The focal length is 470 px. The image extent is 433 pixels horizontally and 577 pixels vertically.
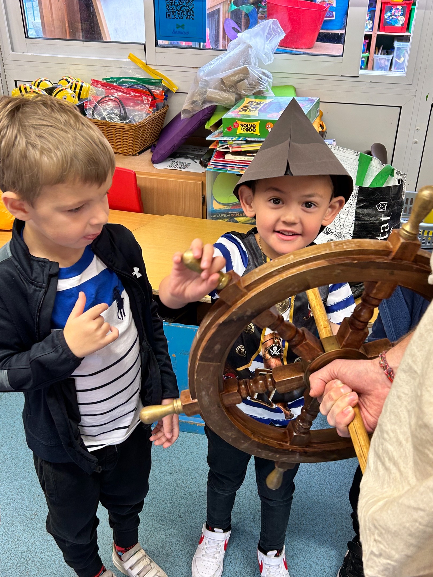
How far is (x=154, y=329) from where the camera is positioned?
1175 mm

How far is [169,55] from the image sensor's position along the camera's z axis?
2430mm

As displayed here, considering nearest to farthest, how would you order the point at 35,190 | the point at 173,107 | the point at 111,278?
the point at 35,190 → the point at 111,278 → the point at 173,107

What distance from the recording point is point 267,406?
1.10m

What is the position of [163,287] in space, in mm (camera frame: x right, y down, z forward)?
(-90, -2, 796)

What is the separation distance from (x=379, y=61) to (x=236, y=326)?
10.3 feet

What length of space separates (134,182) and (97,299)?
1292 mm

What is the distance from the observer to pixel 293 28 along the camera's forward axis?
225 centimetres

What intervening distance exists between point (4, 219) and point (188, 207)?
835 mm

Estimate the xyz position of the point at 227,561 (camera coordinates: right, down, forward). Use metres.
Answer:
(0.03, 0.86, 1.48)

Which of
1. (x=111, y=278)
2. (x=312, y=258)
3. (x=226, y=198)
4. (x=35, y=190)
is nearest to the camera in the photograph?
(x=312, y=258)

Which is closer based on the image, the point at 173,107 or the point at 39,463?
the point at 39,463

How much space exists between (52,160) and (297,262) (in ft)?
1.59

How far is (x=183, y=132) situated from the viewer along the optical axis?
2.25 metres

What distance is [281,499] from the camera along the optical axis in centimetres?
127

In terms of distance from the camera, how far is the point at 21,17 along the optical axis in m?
2.63

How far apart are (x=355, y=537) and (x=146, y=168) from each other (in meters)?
1.78

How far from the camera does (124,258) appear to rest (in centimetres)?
106

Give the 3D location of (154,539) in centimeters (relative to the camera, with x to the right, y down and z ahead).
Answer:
(-20, 82, 153)

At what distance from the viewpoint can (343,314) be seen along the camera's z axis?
1.03 meters

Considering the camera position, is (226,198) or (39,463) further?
(226,198)

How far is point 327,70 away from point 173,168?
2.89 ft

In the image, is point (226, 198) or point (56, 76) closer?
point (226, 198)
